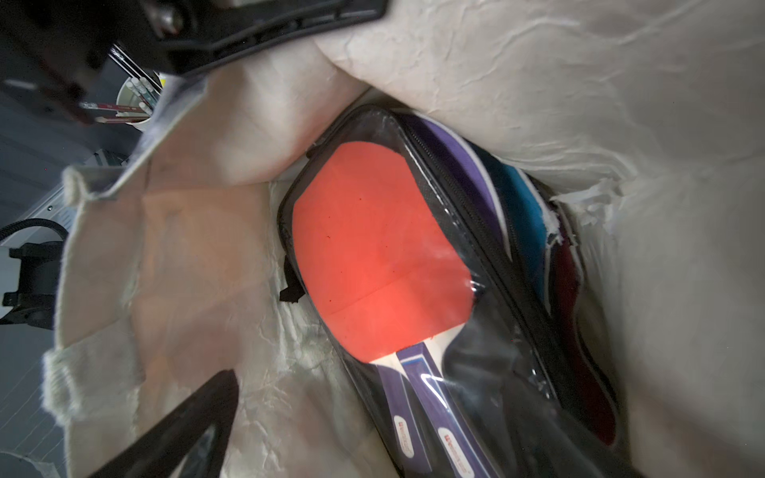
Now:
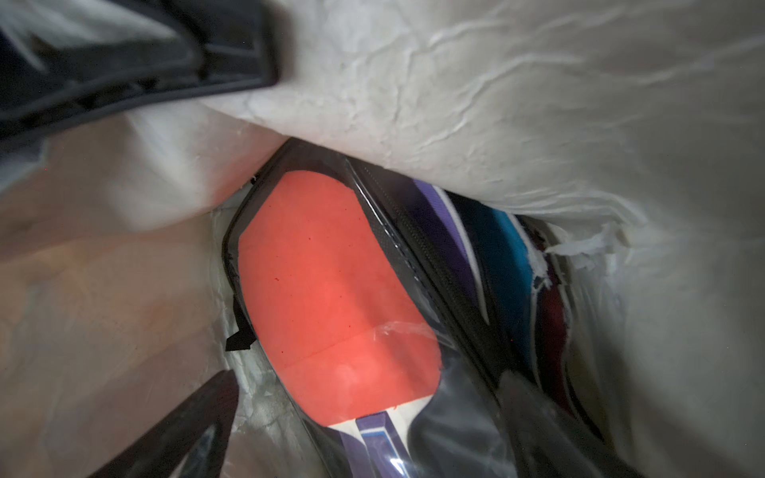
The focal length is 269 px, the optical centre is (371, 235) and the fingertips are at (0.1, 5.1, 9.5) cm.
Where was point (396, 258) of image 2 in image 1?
[437, 208]
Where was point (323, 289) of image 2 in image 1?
[370, 242]
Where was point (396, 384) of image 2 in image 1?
[433, 318]
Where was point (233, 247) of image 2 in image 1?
[287, 213]
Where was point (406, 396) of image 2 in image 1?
[442, 327]
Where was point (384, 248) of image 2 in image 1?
[427, 201]
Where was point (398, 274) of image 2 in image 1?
[439, 222]
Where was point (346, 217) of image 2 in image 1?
[394, 178]
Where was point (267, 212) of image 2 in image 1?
[322, 179]
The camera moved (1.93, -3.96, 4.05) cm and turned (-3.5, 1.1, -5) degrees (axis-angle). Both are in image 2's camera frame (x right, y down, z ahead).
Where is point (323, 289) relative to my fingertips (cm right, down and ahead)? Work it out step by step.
In image 1: (370, 242)
Lens distortion: small
Without the rotation = (370, 242) rotated by (3.5, -1.1, 5) degrees = (365, 225)
Parallax in y = 225 − 289 = -64 px
Pixels from centre = 225 − 235 = -10 px
Depth = (focal length × move down − pixels from centre × move ahead) ÷ parallax = (269 × (-3.96) − (-10) × 4.05) ÷ (-64) = (-1065.24 − (-40.5)) ÷ (-64) = -1024.74 ÷ (-64) = 16.0 cm
Right of the camera ≈ -2.9 cm
Down from the camera ≈ 3.0 cm
Offset = (right, down, depth) − fingertips = (-2.9, 3.0, 16.0) − (0.1, 5.1, 9.5) = (-3.0, -2.1, 6.5) cm
If I closed now, would that point be between the fingertips? no
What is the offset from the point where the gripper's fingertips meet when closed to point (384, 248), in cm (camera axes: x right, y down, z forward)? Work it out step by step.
In image 1: (427, 201)
Lens distortion: small
Without the rotation = (427, 201) rotated by (3.5, -1.1, 5) degrees = (426, 189)
Parallax in y = 189 − 248 = -59 px
Pixels from centre = 189 − 235 = -46 px
Depth = (focal length × move down − pixels from centre × move ahead) ÷ parallax = (269 × (-3.96) − (-46) × 4.05) ÷ (-59) = (-1065.24 − (-186.3)) ÷ (-59) = -878.94 ÷ (-59) = 14.9 cm
Right of the camera = (x − centre x) × depth ÷ focal length = (384 − 371) × 14.9 ÷ 269 = 0.7 cm
Down from the camera = (y − centre y) × depth ÷ focal length = (248 − 235) × 14.9 ÷ 269 = 0.7 cm
Offset = (right, down, depth) − fingertips = (0.7, 0.7, 14.9) − (0.1, 5.1, 9.5) = (0.6, -4.4, 5.4) cm
If I closed now, would that point be between the fingertips? no
